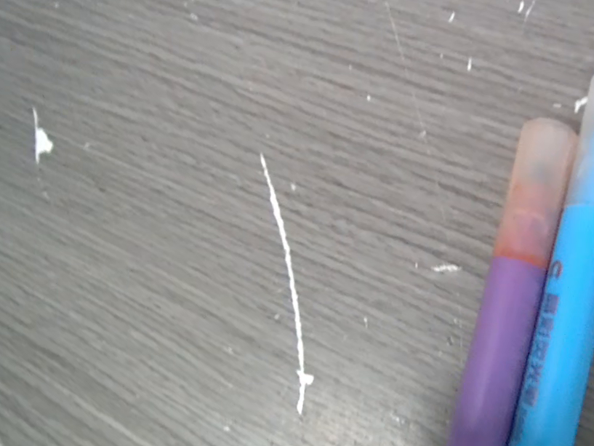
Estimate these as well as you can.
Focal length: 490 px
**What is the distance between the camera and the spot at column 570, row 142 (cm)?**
Roughly 11.4 centimetres from the viewpoint.

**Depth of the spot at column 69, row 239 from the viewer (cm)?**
It's about 20.7 centimetres away.

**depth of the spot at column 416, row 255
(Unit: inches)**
5.5 inches or so.

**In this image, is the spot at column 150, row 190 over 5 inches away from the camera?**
Yes

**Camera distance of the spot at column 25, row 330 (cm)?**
I'd say 21.0 centimetres.

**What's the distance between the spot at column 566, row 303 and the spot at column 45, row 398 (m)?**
Around 0.181 metres, point to point.

